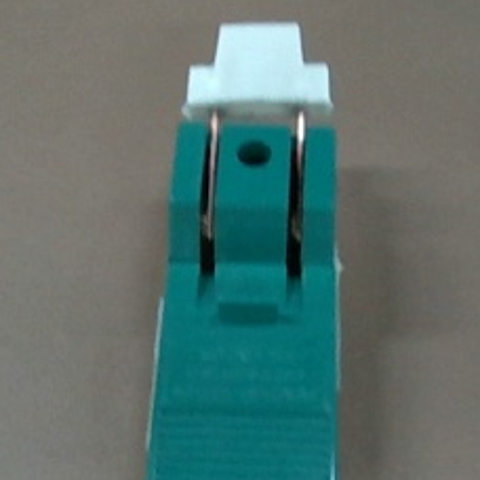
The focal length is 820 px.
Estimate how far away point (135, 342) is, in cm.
23.1
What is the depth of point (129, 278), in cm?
24.2
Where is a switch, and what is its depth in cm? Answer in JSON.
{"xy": [247, 352], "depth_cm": 19.6}
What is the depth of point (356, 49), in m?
0.29
